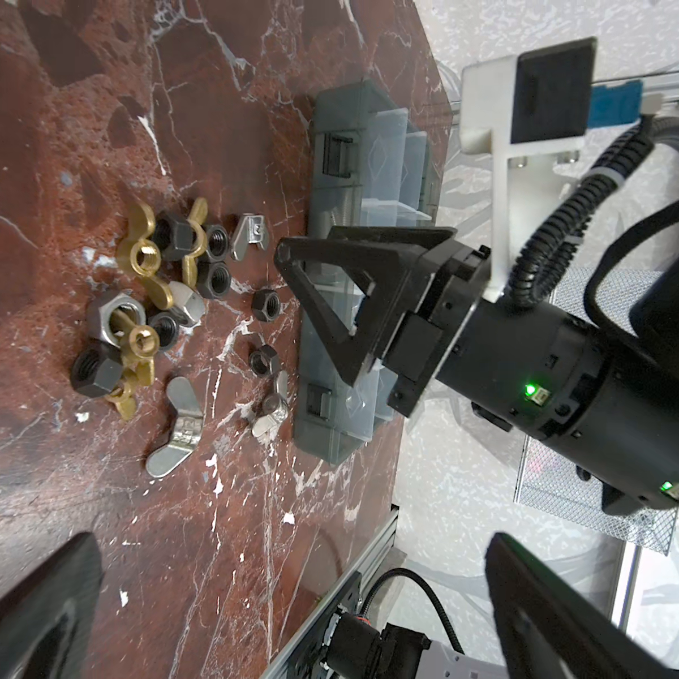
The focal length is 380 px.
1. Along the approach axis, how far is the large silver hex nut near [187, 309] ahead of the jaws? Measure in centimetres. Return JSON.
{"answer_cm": 12}
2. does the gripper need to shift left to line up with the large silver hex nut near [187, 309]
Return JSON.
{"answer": true}
